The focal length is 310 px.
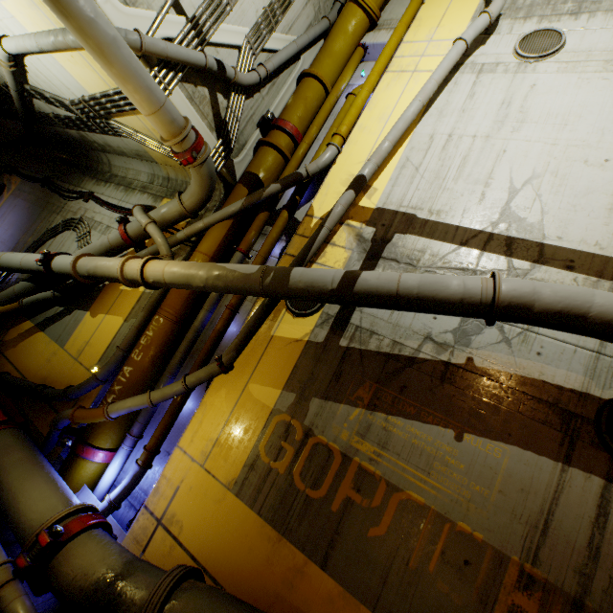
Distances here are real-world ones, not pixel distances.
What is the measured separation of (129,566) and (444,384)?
15.6 feet

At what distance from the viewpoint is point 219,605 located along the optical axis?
3.36m

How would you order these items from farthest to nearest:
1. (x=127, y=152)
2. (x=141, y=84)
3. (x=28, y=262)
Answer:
1. (x=127, y=152)
2. (x=28, y=262)
3. (x=141, y=84)

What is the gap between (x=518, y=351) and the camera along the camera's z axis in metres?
4.18

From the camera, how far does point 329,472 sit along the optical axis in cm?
442

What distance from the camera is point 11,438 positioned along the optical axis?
537 centimetres

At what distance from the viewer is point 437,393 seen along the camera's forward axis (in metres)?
4.33

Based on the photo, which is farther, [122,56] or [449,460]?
[122,56]

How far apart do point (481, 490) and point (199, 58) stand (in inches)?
312

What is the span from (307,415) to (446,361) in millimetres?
2240

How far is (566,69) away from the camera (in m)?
5.51

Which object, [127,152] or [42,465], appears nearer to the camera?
[42,465]

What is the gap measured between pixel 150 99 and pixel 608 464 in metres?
7.84

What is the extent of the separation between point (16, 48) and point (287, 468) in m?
8.82

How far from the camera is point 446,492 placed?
12.7ft

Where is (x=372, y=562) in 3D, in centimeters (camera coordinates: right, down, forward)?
(83, 325, 388)

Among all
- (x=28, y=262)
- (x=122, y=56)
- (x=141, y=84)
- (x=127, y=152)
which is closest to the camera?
(x=122, y=56)

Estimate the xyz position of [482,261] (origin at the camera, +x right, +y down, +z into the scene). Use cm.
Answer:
(274, -69, 478)

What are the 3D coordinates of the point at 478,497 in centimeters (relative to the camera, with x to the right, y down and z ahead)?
(211, 235, 376)

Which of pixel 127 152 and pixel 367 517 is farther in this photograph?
pixel 127 152

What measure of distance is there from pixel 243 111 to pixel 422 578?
8.84 metres

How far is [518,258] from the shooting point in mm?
4617

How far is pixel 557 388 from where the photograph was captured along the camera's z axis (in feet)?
12.8
